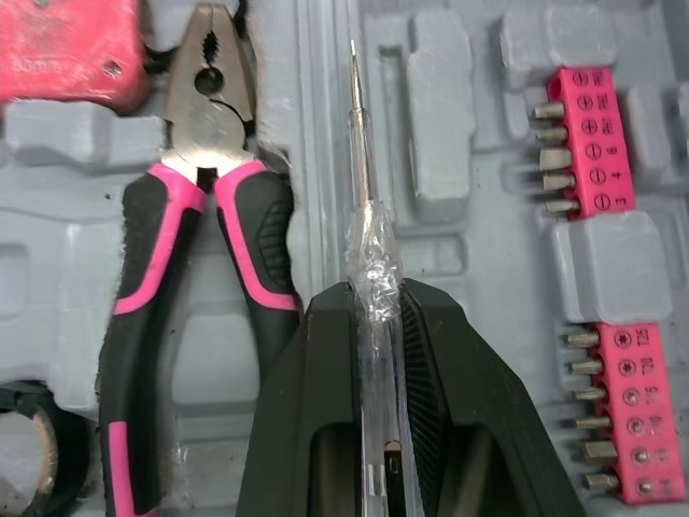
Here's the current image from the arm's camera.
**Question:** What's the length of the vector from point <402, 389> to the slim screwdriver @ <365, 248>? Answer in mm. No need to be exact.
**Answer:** 31

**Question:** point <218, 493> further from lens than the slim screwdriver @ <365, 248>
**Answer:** Yes

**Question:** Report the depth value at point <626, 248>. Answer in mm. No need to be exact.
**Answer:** 115

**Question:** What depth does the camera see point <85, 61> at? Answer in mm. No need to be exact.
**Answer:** 126

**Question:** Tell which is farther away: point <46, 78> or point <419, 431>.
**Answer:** point <46, 78>

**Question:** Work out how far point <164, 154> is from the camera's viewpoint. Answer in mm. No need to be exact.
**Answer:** 123

